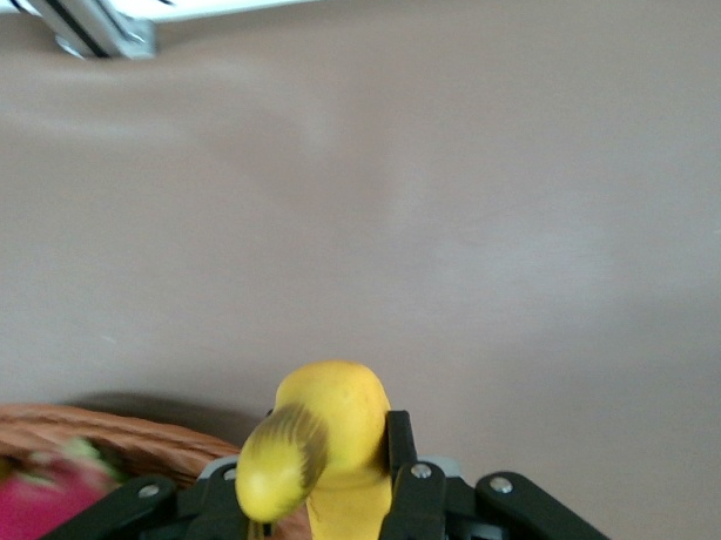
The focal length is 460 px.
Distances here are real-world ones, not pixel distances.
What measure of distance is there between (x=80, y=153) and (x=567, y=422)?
0.493 metres

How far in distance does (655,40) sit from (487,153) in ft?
0.693

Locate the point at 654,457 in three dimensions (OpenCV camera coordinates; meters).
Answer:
(0.259, 0.165, 0.392)

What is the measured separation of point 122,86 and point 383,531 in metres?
0.453

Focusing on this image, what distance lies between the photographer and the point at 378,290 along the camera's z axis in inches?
15.79

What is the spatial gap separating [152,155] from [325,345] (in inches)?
9.08

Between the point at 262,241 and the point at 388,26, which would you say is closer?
the point at 262,241

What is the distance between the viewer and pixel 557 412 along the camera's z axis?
0.394 m

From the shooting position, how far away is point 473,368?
15.59 inches

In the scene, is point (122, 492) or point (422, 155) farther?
point (422, 155)

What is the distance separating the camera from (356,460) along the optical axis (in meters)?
0.135

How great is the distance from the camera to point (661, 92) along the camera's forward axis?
1.422 feet

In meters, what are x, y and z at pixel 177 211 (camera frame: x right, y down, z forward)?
(-0.161, -0.051, 0.403)

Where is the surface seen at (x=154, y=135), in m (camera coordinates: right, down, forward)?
(-0.186, -0.122, 0.411)

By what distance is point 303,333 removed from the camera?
39.4 centimetres

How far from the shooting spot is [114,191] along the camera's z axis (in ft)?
1.323

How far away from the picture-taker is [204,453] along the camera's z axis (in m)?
0.321

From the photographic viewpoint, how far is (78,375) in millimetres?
384

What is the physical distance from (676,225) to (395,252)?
268 mm

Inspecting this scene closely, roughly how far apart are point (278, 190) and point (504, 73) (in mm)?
242

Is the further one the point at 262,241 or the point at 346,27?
the point at 346,27
